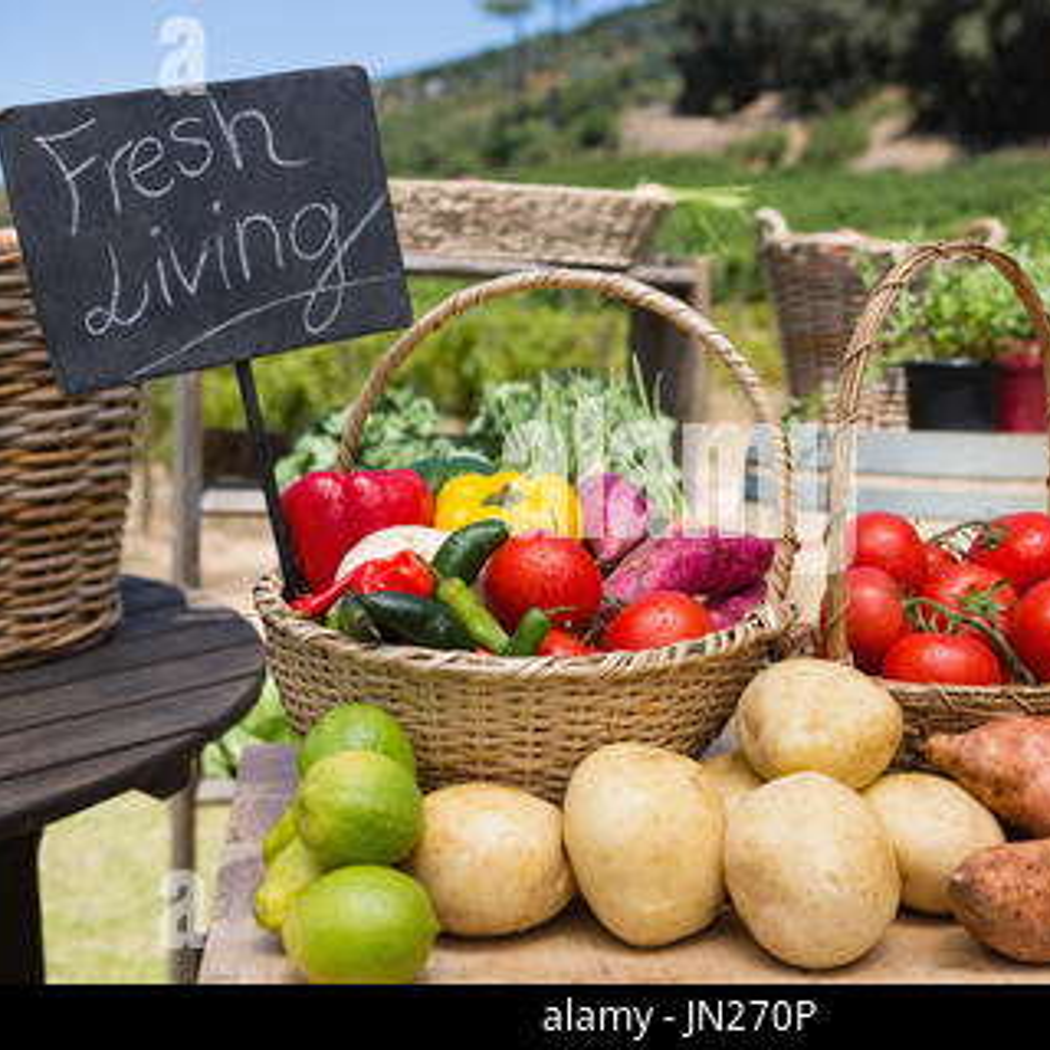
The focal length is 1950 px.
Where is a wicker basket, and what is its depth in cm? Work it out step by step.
Location: (536, 690)
Opposite edges: (300, 730), (772, 415)
Size in the image = sqrt((772 - 300)**2 + (730 - 415)**2) = 567 px
Actual size ~ 38.9 cm
Depth = focal length * actual size / size in the image = 1950 * 38.9 / 567 = 133.8 cm
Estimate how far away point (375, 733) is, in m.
1.297
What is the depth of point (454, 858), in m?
1.259
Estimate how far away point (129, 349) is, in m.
1.460
